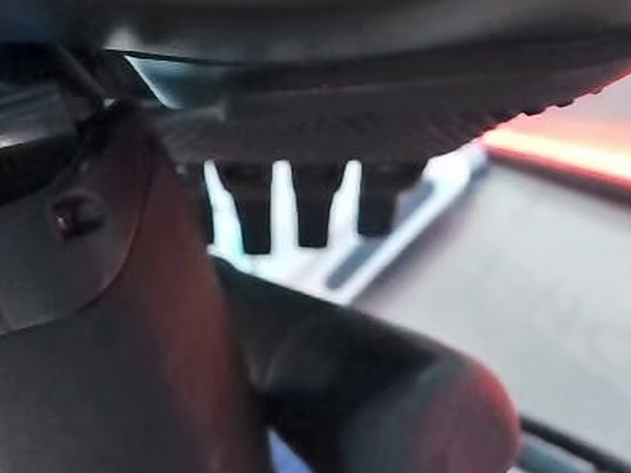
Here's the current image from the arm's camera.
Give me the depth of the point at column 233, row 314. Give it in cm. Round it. 9 cm
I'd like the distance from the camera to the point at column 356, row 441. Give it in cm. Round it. 7 cm
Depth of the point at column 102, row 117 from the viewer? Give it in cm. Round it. 6 cm
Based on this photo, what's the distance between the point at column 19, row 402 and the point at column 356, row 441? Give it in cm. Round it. 5 cm
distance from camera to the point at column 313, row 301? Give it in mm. 93 mm
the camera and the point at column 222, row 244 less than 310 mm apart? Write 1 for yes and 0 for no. 1
